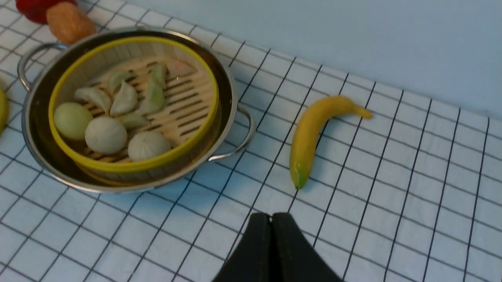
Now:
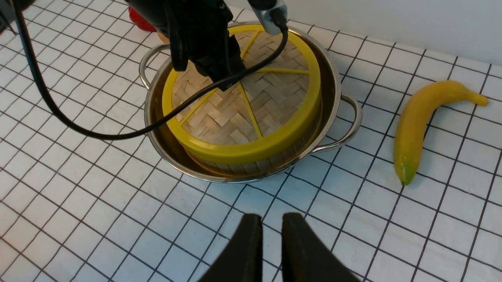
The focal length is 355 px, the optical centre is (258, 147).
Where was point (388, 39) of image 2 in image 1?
[289, 53]
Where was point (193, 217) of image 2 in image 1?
[84, 226]
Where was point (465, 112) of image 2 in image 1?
[352, 124]
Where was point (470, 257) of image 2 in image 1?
[352, 253]
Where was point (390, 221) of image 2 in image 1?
hidden
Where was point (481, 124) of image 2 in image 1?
[365, 135]
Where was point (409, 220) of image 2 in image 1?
[301, 221]
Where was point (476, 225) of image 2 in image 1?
[358, 225]
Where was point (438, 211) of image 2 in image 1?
[327, 212]
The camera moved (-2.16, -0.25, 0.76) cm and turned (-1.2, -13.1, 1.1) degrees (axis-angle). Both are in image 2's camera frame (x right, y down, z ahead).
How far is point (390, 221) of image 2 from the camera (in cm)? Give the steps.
Match in image 1: hidden, so can't triangulate
Depth ≈ 45.5 cm
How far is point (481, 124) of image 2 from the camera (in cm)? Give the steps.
Match in image 1: (365, 135)
Lens distortion: small
Without the rotation = (365, 135) rotated by (1.2, 13.1, -1.1) degrees = (462, 123)
Disparity in x = 462 - 481 = -19 px
Pixels from centre = 462 - 258 = 204 px
Depth = (focal length · move right - pixels from centre · move ahead) / disparity = (355 · (-2.16) - 204 · 0.76) / (-19) = (-766.8 - 155.04) / (-19) = -921.84 / (-19) = 48.5 cm
